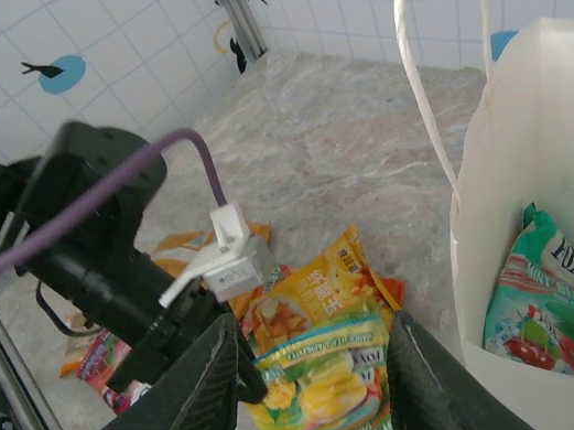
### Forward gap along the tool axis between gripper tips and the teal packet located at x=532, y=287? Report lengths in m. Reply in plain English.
Roughly 0.186 m ahead of the tips.

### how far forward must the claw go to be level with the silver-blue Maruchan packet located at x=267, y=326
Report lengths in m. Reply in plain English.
I don't see the silver-blue Maruchan packet anywhere in the frame.

